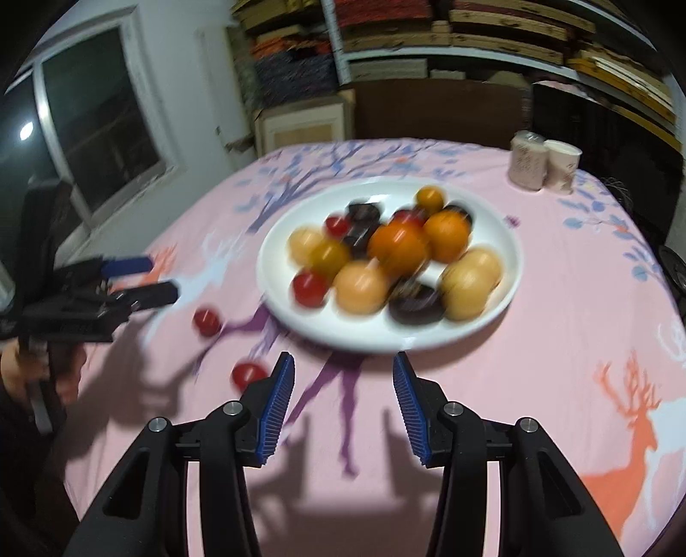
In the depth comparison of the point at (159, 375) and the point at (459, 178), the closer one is the point at (159, 375).
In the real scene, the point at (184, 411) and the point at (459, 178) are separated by 487mm, point to point.
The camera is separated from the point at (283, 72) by 1144mm.
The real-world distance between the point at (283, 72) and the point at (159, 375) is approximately 1700mm.
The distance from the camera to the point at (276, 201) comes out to 413mm.
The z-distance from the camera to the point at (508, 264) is 203mm.
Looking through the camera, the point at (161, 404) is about 189mm away.
